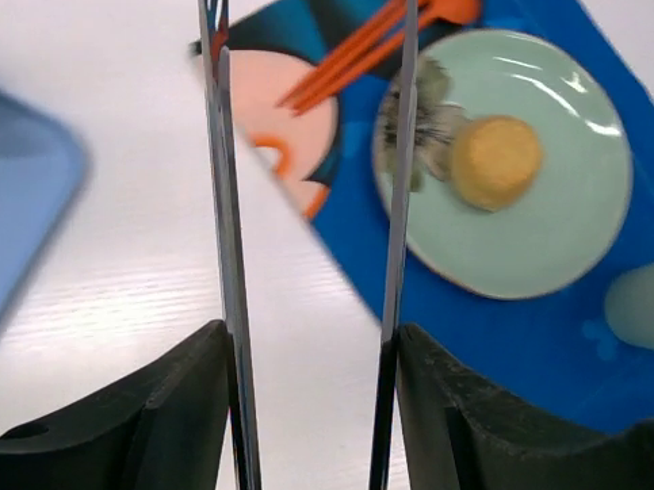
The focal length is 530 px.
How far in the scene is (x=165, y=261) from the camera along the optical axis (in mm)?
357

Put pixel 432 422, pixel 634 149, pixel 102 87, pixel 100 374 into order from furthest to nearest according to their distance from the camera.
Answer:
1. pixel 634 149
2. pixel 102 87
3. pixel 100 374
4. pixel 432 422

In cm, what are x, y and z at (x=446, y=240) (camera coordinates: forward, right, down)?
(38.0, 8.6, -0.3)

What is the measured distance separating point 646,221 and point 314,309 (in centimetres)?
27.4

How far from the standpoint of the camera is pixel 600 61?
0.43m

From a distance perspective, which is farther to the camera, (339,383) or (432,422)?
(339,383)

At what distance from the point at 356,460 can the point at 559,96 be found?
0.31 m

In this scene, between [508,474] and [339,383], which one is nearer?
[508,474]

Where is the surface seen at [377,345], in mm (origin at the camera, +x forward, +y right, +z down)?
(372, 35, 71)

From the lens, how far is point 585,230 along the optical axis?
392mm

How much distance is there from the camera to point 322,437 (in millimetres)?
357

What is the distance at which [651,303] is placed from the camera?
34.4 centimetres

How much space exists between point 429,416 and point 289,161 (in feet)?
0.99

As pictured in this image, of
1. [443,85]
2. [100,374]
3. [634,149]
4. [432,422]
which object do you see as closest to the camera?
[432,422]

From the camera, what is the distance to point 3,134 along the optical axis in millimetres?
350

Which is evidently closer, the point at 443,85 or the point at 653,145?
the point at 443,85

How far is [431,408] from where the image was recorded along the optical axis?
93 millimetres

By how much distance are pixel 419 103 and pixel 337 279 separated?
0.465 ft

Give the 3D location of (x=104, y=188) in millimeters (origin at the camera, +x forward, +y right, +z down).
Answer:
(357, -148, -37)

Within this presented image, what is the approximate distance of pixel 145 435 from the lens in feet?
0.26

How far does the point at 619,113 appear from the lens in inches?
16.75

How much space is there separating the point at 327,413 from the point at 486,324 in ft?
0.44

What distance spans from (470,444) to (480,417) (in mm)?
10
